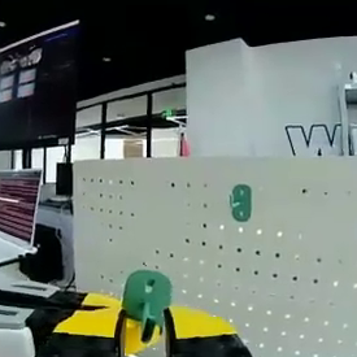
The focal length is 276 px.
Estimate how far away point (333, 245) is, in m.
0.242
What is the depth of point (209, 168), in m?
0.346
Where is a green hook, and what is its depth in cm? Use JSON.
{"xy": [147, 299], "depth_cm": 12.1}
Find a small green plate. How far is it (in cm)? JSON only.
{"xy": [239, 203], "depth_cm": 32.0}
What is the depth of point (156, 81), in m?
4.266
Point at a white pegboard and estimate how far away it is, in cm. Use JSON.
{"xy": [334, 262], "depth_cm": 24.0}
